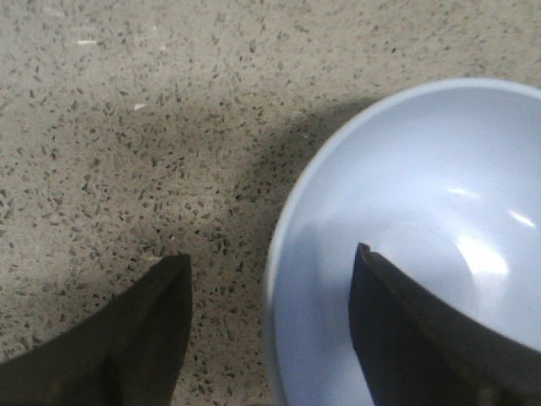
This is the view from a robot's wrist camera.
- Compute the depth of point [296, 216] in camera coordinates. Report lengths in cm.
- 11.6 centimeters
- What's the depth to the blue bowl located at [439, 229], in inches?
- 6.8 inches
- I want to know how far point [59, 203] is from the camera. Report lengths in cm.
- 15.6 centimeters
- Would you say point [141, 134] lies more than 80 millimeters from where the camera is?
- Yes
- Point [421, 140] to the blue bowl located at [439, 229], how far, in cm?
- 4.6 centimeters
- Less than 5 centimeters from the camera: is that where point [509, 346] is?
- No
